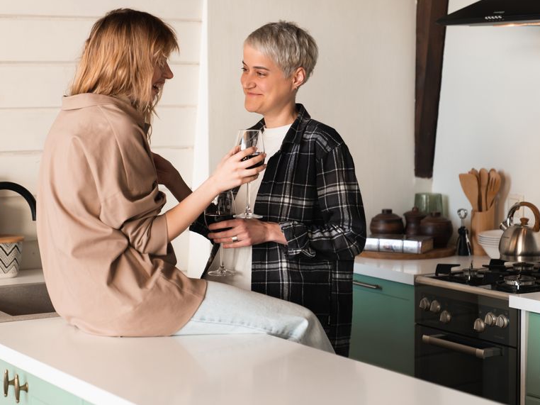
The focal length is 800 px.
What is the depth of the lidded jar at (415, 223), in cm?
368.2
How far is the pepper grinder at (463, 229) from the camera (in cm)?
357.4
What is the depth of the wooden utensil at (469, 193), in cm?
360.9
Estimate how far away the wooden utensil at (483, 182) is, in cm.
358.7
